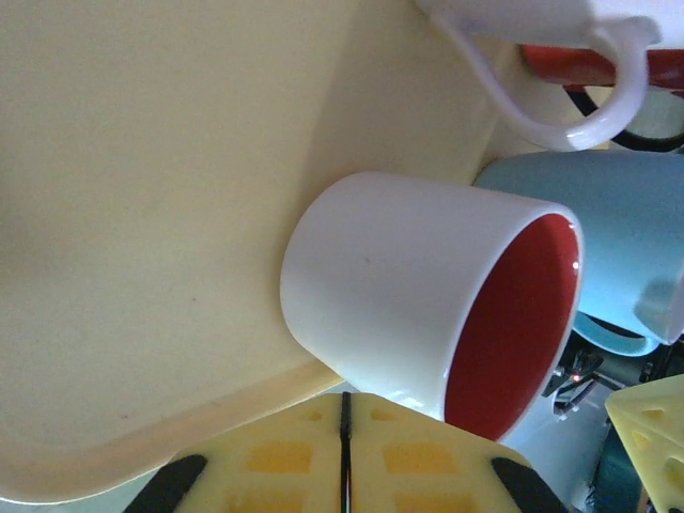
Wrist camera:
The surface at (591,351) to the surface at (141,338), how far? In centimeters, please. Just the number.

45.6

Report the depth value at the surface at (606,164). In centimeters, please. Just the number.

18.6

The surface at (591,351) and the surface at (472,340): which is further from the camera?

surface at (591,351)

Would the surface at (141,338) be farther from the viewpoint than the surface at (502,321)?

Nope

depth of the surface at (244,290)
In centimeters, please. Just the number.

15.3

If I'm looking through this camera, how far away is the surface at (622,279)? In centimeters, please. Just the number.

17.1

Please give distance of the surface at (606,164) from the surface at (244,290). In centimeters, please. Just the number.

16.7

